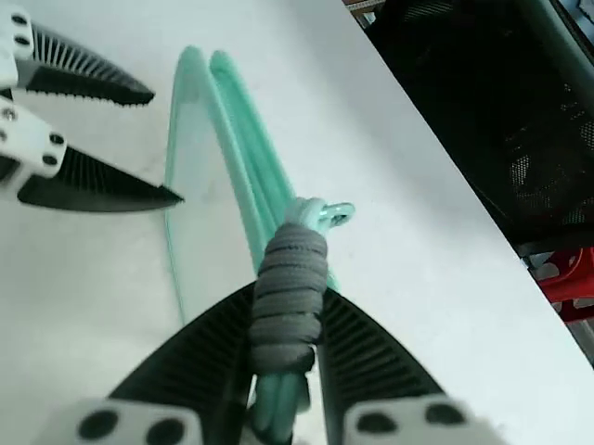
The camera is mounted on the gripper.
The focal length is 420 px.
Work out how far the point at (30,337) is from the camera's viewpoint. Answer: 28.5 cm.
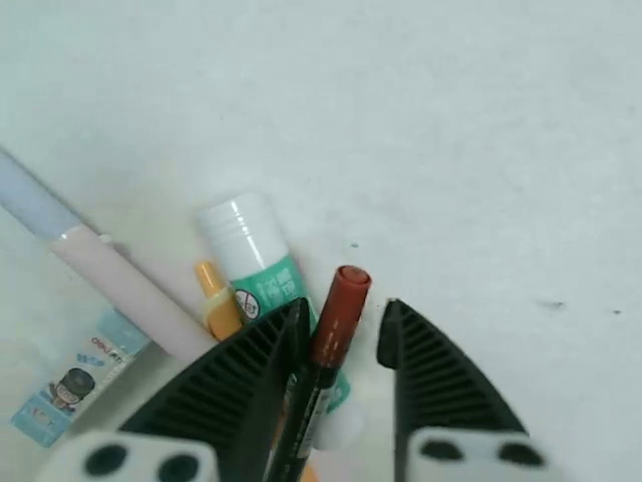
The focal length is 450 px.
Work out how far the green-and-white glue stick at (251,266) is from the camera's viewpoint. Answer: 13.0 cm.
